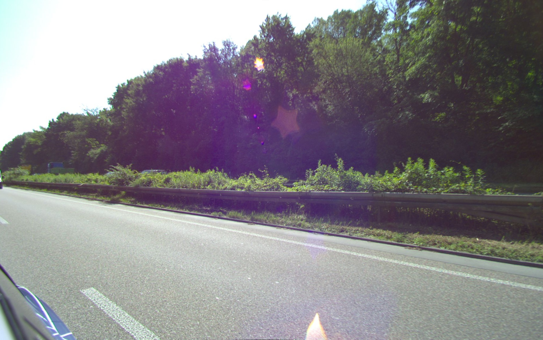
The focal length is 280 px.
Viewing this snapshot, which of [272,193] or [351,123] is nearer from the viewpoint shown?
[272,193]

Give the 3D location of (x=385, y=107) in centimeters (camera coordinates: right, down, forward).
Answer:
(961, -483, 2289)

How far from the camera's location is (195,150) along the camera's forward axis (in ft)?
127

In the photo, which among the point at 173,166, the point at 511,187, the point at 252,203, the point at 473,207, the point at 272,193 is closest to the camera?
the point at 473,207

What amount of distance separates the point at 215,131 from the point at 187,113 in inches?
322

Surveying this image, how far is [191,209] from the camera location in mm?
10587

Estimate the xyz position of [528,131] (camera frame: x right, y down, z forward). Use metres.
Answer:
(16.70, -2.32, 18.06)

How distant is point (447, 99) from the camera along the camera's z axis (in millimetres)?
19281

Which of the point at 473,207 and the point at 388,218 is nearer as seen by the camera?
the point at 473,207

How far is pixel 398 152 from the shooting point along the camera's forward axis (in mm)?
22463

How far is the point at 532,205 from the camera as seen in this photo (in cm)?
501

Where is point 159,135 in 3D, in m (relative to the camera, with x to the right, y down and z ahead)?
(-18.67, -5.58, 49.07)

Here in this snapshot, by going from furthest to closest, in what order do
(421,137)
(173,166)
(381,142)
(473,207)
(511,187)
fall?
(173,166) → (381,142) → (421,137) → (511,187) → (473,207)

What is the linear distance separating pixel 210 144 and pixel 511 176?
99.5ft

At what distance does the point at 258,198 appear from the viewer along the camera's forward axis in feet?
28.7

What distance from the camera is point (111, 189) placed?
655 inches

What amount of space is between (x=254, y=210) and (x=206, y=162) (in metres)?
32.0

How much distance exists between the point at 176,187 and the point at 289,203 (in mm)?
5852

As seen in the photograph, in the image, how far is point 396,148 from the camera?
2257cm

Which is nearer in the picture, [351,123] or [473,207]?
[473,207]

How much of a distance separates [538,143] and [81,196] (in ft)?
97.2

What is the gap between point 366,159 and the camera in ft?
78.4

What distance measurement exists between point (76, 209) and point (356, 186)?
1190 cm
